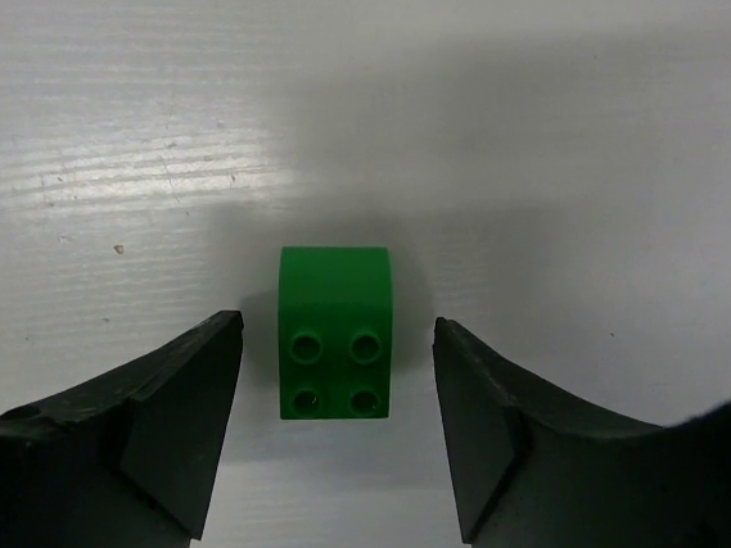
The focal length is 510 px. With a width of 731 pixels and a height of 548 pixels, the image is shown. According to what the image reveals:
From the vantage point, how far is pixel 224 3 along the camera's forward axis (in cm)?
13.4

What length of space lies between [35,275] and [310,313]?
0.279ft

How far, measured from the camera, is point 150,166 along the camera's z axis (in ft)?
0.47

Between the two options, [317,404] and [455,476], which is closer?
[455,476]

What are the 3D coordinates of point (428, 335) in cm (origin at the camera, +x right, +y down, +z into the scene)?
(2.0, 2.0, 16.1)

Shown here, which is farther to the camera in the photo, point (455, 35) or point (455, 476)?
point (455, 35)

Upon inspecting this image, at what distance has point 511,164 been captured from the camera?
0.15 m

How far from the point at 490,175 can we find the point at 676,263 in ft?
0.22

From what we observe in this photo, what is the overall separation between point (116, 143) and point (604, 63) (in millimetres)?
142

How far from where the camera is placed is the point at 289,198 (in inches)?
5.81

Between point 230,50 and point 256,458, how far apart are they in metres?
0.13

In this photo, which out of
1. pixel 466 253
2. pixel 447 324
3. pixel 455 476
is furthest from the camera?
pixel 466 253

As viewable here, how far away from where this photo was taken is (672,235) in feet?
0.52

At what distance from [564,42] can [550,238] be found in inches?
2.22

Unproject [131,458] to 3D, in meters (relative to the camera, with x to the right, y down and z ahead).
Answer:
(-0.036, 0.029, 0.077)

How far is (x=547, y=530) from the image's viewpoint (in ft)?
0.21

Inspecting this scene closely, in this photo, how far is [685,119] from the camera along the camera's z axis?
15.1cm

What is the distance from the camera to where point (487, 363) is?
103 millimetres

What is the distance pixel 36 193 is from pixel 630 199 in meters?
0.18

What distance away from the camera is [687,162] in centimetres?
15.4

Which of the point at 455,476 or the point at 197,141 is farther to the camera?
the point at 197,141

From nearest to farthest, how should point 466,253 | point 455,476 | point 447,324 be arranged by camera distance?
point 455,476
point 447,324
point 466,253

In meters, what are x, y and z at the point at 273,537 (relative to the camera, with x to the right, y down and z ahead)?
(-0.032, 0.091, 0.174)
